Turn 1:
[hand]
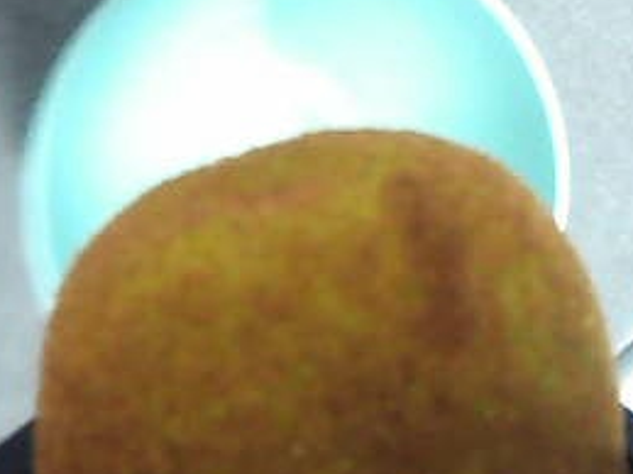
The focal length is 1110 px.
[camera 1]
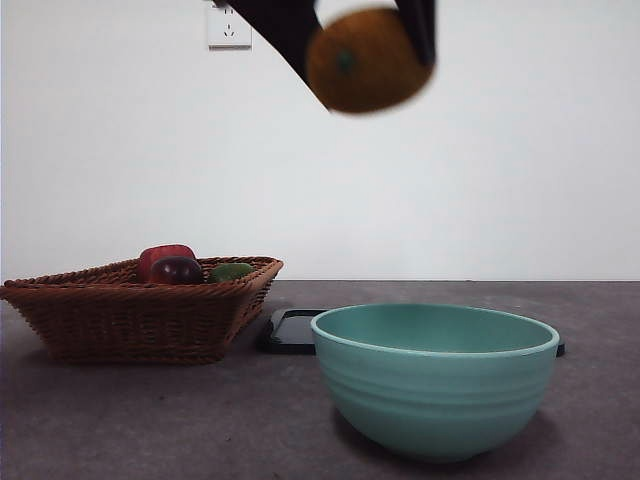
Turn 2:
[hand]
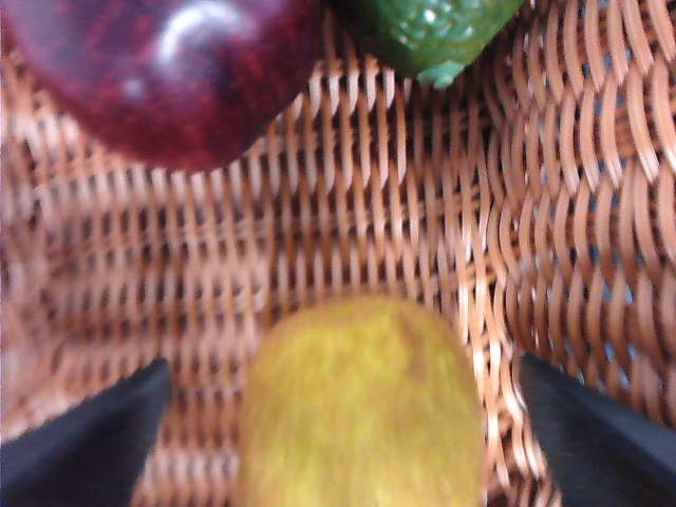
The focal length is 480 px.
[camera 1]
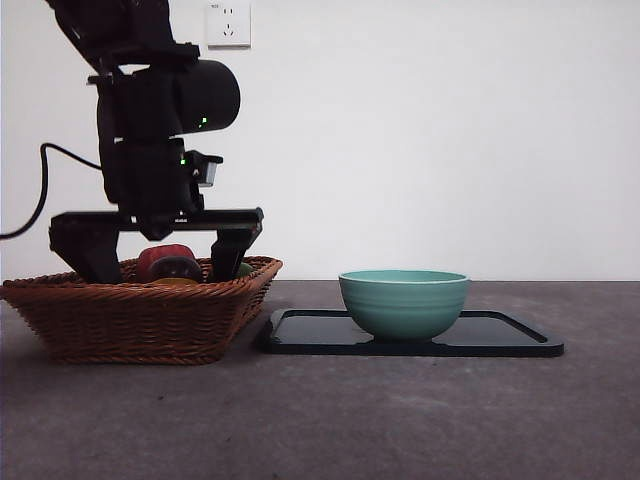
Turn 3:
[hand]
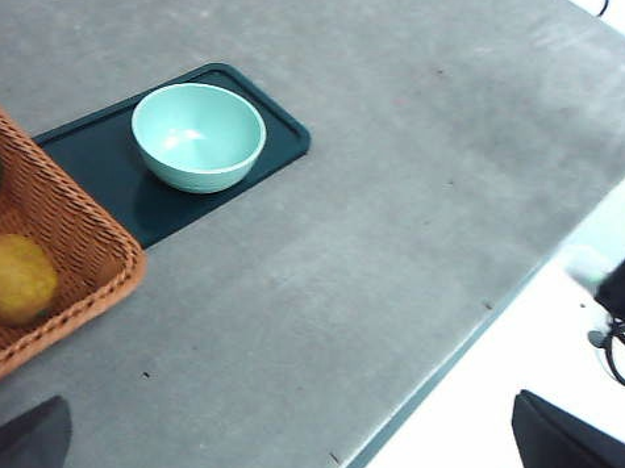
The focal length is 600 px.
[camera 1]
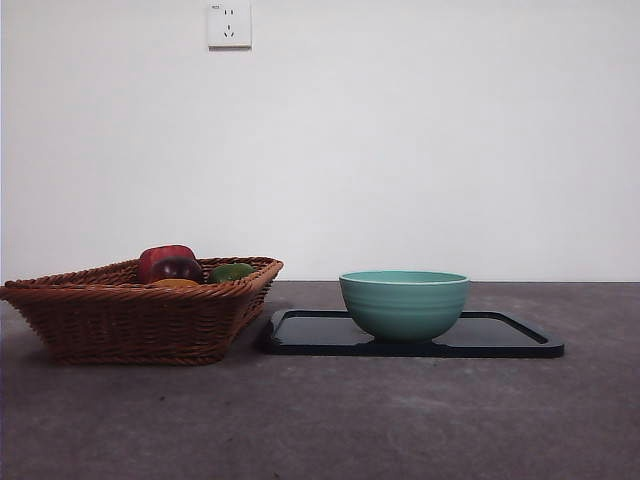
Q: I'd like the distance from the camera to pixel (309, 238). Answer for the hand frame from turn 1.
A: roughly 9.5 centimetres
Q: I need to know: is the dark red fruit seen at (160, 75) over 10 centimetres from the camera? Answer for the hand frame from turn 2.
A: no
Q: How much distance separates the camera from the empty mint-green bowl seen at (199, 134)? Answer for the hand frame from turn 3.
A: roughly 61.3 centimetres
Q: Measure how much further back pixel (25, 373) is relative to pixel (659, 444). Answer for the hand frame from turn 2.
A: roughly 5.6 centimetres
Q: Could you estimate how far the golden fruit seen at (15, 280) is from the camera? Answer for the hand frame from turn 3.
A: roughly 41.8 centimetres
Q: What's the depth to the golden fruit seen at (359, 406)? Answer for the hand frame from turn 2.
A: roughly 9.5 centimetres
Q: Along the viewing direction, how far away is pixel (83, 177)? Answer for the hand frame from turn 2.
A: roughly 13.9 centimetres
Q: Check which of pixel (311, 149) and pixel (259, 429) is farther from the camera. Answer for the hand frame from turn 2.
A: pixel (311, 149)
